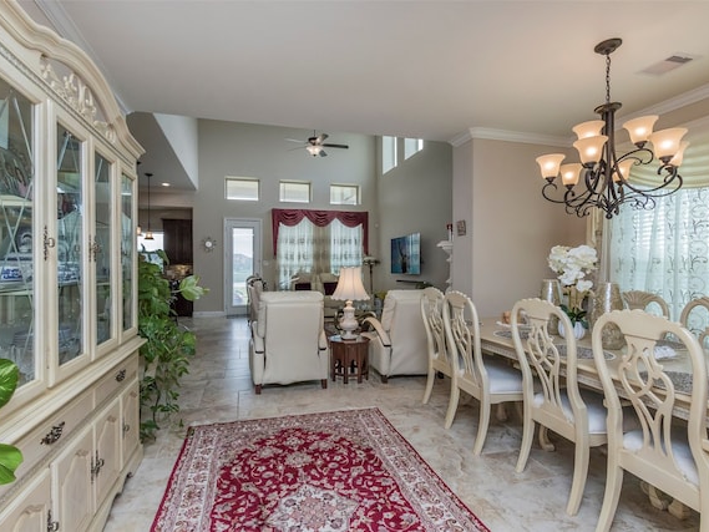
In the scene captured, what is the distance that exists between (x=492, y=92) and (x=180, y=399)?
3.90m

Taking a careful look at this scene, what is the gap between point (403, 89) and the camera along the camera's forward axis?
3.20m

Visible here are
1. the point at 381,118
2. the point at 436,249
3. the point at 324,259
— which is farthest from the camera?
the point at 324,259

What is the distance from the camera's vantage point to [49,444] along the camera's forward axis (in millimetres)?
1256

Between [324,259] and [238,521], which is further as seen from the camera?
[324,259]

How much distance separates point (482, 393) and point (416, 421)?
71 centimetres

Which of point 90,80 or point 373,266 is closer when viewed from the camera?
point 90,80

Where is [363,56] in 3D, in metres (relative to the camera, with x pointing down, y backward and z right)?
(-1.46, -2.66, 0.06)

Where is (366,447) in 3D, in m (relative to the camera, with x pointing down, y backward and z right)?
(1.23, -2.58, 0.08)

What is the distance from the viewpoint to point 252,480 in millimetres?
2197

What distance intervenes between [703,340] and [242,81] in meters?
3.93

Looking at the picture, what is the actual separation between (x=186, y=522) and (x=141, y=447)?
2.50ft

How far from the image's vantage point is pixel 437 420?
3061 mm

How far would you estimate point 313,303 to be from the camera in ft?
11.7

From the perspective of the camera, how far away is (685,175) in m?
3.34

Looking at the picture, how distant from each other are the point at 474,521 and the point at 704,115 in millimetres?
3722

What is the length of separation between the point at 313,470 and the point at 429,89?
300cm

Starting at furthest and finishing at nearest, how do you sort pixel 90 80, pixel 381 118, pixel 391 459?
pixel 381 118, pixel 391 459, pixel 90 80

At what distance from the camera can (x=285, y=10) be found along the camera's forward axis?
2.16 metres

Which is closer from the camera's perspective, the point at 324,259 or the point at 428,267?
the point at 428,267

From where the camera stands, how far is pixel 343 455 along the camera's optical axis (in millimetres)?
2478

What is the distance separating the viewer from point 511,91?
10.8 feet

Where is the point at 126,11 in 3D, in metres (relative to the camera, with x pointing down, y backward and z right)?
(-1.47, -2.16, -1.32)
